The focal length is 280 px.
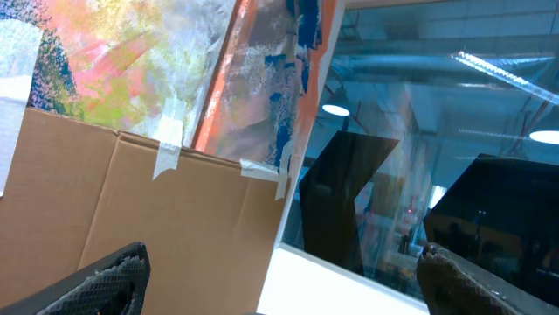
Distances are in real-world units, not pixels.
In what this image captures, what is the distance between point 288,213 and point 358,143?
336 millimetres

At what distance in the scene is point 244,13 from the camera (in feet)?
2.15

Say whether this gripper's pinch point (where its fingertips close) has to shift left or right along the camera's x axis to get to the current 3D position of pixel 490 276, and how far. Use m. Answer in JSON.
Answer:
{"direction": "right", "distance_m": 0.050}

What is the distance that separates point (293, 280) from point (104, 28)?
0.84 meters

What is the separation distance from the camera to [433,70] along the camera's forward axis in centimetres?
81.8

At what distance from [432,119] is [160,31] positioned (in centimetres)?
72.3

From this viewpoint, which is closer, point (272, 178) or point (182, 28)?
point (182, 28)

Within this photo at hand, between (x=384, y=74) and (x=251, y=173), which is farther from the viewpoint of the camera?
(x=384, y=74)

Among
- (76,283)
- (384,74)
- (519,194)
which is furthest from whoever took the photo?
(384,74)

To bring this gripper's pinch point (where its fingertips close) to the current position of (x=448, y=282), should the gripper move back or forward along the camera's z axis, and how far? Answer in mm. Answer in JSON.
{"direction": "back", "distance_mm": 18}

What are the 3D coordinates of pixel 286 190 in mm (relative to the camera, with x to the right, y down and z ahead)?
(17, 106, 945)

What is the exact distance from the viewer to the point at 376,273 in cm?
82.0

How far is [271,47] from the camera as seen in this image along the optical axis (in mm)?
748

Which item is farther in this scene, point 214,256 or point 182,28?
point 214,256

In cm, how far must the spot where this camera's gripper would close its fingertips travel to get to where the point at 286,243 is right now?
91.6

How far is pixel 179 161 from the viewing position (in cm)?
58.5

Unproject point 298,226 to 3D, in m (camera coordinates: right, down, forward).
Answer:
(0.056, 0.230, 0.963)

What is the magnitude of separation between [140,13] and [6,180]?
31.7 cm

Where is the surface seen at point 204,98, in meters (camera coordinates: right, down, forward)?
(-0.167, -0.130, 0.615)

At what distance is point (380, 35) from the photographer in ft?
2.97

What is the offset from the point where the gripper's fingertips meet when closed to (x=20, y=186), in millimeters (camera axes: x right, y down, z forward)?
(-357, 5, 289)

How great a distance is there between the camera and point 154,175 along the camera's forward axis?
545mm

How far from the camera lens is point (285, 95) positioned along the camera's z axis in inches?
33.00

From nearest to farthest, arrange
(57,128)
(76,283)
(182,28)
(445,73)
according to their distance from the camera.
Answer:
(76,283)
(57,128)
(182,28)
(445,73)

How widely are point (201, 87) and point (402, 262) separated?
69.9cm

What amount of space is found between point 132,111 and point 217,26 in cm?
25.5

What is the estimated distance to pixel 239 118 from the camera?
0.71 m
